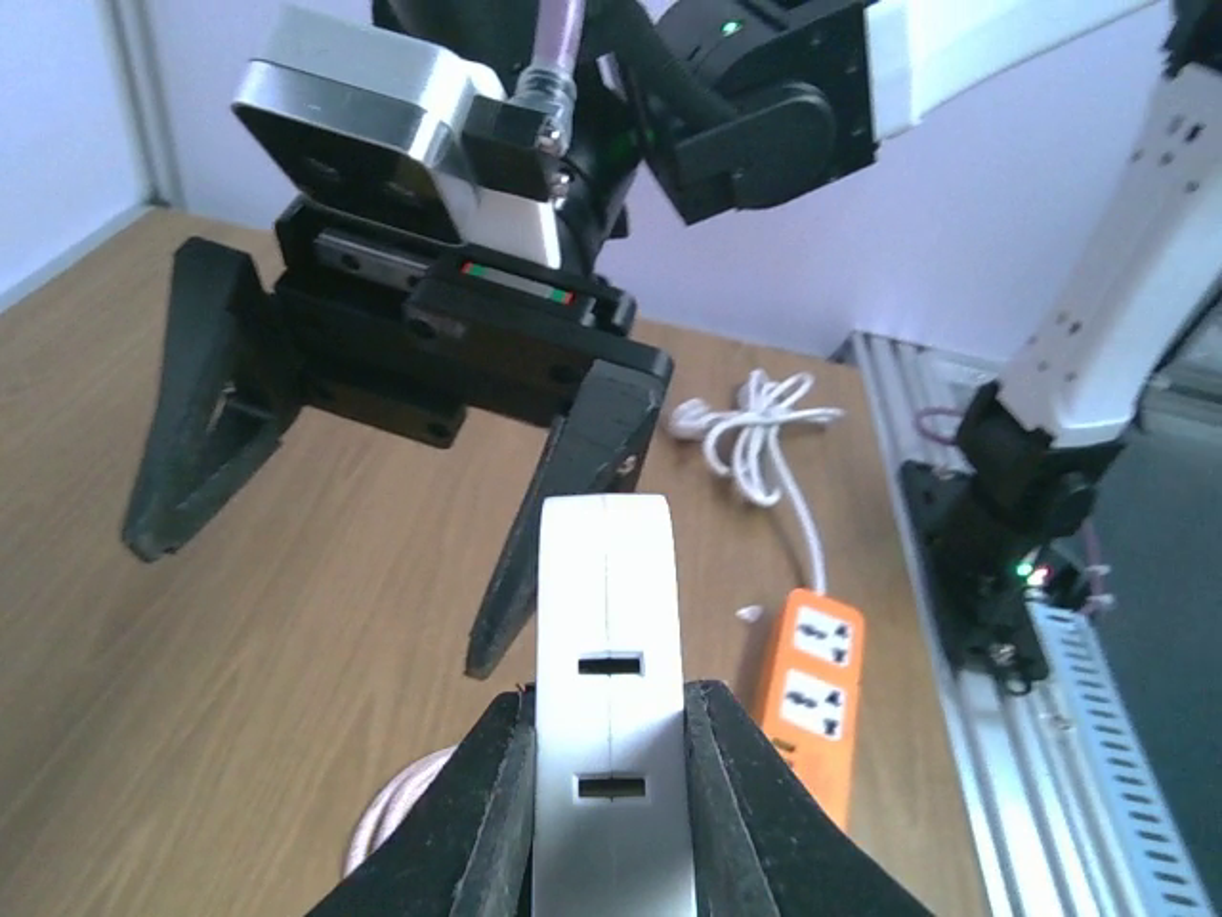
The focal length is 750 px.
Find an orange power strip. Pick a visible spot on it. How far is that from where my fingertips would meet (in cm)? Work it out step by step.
Where the fingertips would meet: pixel (614, 735), depth ≈ 9.5 cm
Orange power strip: pixel (808, 698), depth ≈ 41.3 cm
Forward = object depth - fingertip depth = 41.3 - 9.5 = 31.8 cm
Right of the fingertips ≈ 11.0 cm
Down from the fingertips ≈ 9.4 cm
Straight-line distance = sqrt(forward^2 + right^2 + down^2) = sqrt(31.8^2 + 11.0^2 + 9.4^2) = 34.9 cm
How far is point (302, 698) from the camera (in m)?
0.39
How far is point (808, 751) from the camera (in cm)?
38.8
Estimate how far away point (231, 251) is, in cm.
19.3
